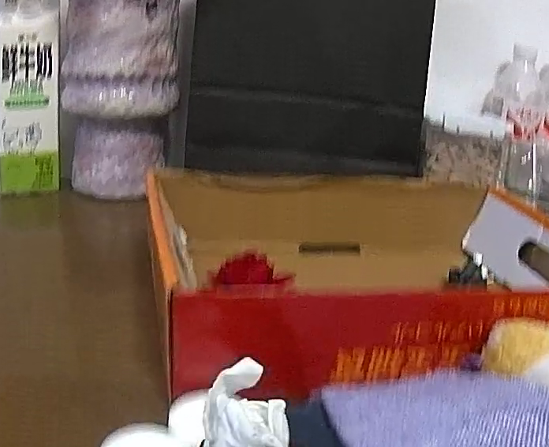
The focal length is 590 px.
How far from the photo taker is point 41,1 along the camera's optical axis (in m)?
0.606

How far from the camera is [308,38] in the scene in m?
0.606

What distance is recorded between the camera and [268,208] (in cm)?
51.5

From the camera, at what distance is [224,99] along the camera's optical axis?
2.025 ft

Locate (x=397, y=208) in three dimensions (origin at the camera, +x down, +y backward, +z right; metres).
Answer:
(-0.015, -0.541, 0.114)

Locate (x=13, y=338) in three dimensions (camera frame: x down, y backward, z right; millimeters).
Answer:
(71, -352, -170)

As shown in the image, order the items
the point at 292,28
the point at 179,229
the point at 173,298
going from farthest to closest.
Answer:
1. the point at 292,28
2. the point at 179,229
3. the point at 173,298

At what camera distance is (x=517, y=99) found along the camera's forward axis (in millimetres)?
695

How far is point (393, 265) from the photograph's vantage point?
20.51 inches

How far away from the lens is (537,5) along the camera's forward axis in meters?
0.701

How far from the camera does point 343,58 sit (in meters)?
0.612

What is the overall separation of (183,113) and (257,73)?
0.110 metres

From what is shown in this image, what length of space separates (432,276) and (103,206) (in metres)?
0.349

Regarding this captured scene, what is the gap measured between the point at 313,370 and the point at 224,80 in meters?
0.390

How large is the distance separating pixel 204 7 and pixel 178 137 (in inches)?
6.56

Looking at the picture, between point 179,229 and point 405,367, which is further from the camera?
point 179,229

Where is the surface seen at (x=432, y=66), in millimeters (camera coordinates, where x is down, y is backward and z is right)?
(-206, -727, 203)

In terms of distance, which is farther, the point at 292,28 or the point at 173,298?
the point at 292,28

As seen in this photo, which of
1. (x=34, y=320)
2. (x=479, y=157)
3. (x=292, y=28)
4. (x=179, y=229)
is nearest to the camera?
(x=34, y=320)

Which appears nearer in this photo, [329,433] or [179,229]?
[329,433]

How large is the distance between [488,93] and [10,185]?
61.0 centimetres

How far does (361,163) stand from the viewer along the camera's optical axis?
2.115 feet

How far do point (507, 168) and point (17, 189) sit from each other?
57.4 cm
